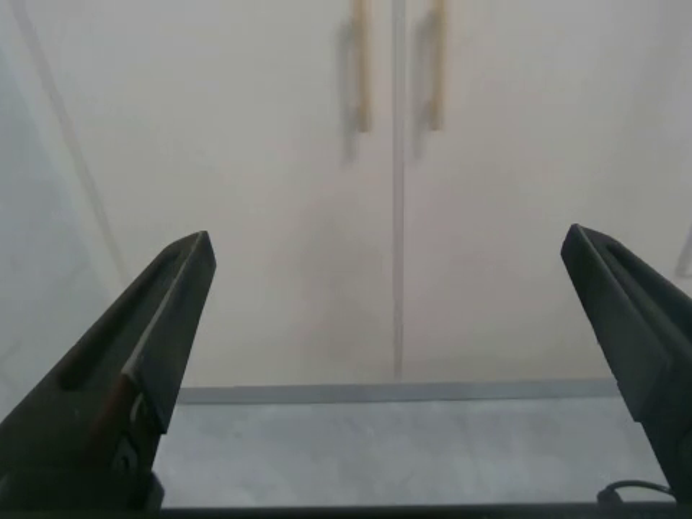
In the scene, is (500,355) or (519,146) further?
(500,355)

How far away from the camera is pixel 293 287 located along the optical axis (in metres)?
0.712

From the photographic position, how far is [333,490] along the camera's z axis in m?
0.786

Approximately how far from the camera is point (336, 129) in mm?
579

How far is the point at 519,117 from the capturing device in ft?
1.852

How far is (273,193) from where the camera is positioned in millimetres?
629

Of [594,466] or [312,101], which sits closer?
[312,101]

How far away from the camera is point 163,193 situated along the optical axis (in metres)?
0.633

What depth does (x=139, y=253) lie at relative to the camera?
2.248 ft

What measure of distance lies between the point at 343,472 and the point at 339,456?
0.029 m

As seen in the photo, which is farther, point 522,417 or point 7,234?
point 522,417

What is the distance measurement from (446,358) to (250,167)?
44.6 centimetres

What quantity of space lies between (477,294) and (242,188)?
379mm

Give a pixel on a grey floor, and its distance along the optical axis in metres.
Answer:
[387, 447], 0.840 metres

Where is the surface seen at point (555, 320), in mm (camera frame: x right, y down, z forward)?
(335, 97, 736)

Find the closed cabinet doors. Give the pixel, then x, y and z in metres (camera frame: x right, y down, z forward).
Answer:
[257, 216], at (-0.121, -0.059, 0.648)

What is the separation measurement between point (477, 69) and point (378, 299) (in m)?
0.350

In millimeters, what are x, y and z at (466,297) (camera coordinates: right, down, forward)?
(185, 58, 715)

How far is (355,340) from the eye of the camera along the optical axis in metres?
0.771
